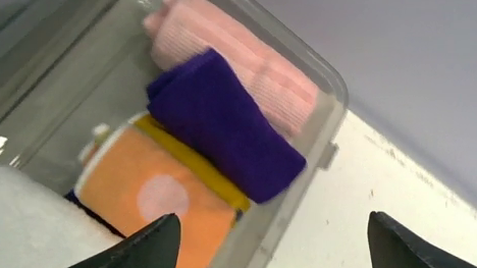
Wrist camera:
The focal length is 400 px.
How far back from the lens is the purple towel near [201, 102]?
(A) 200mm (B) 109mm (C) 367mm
C
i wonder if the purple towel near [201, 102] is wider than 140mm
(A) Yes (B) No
B
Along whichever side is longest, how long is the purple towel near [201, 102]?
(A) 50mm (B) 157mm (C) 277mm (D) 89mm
B
